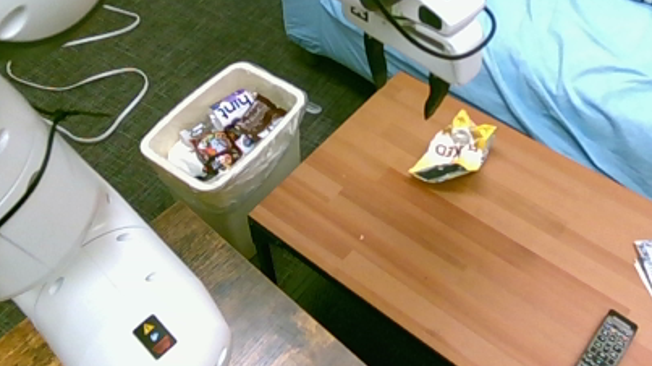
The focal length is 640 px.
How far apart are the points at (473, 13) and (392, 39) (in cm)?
12.6
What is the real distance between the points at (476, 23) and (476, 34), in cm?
1.3
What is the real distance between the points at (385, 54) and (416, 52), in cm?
9.1
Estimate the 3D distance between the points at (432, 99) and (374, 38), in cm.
11.0
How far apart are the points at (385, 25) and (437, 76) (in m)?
0.089
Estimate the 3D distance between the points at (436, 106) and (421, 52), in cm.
9.4
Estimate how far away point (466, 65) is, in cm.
71.5
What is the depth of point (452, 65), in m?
0.726
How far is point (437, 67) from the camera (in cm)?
74.7
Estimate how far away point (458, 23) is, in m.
0.679
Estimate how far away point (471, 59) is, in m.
0.716
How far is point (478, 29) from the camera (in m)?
0.708
